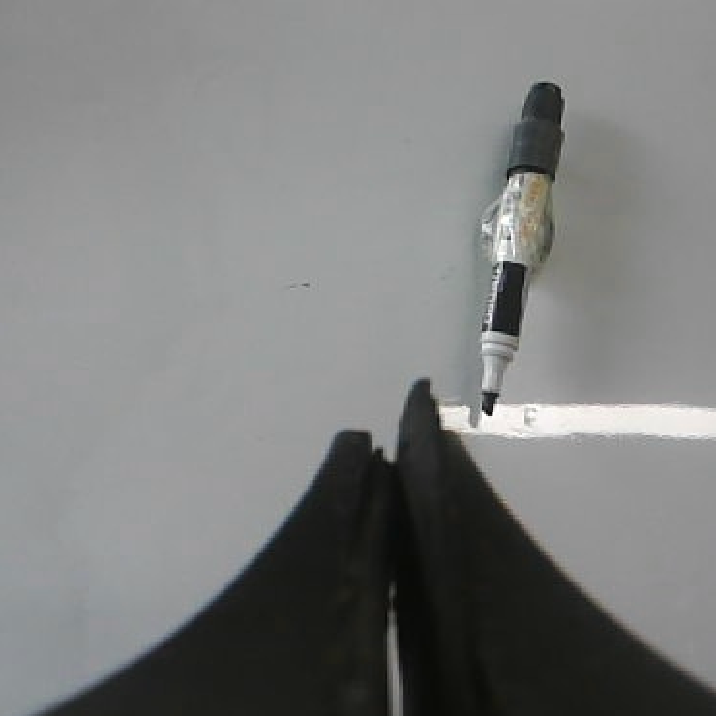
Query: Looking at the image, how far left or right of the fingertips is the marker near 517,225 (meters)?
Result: 0.050 metres to the right
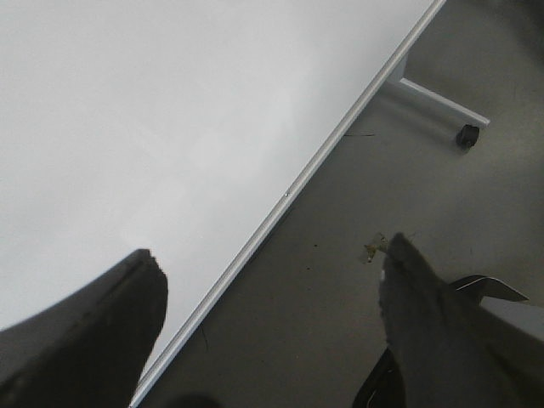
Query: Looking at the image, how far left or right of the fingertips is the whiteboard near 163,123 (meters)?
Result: 0.092 metres to the left
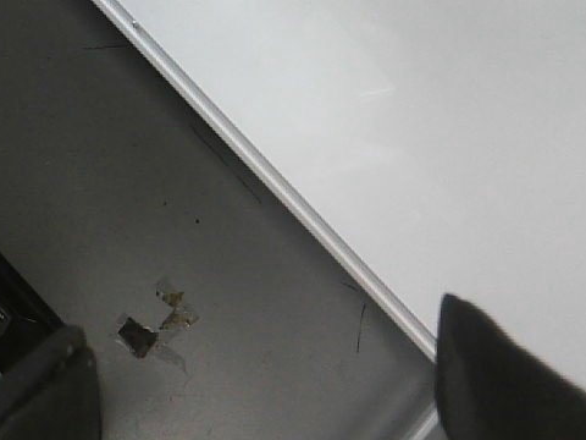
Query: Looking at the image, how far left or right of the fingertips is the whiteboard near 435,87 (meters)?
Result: 0.100 metres to the right
